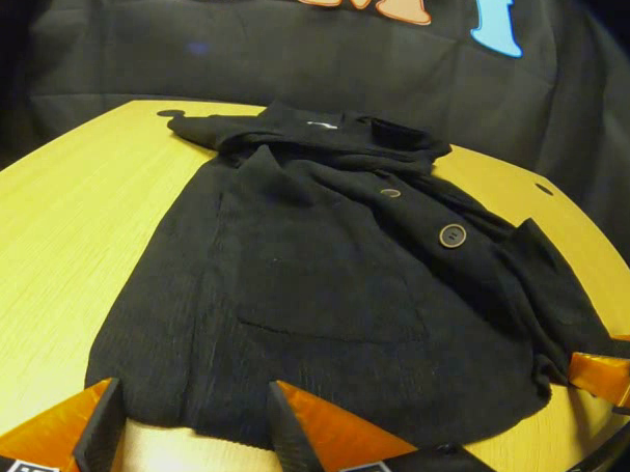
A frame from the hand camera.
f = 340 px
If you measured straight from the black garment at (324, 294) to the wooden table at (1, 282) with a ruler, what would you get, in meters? 0.205 meters.
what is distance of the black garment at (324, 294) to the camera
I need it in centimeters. 19.2 centimeters.
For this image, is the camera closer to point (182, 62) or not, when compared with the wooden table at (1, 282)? No.
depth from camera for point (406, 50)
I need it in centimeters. 68.7 centimeters.
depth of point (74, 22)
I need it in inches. 21.1 inches.
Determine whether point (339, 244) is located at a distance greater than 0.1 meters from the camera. Yes.
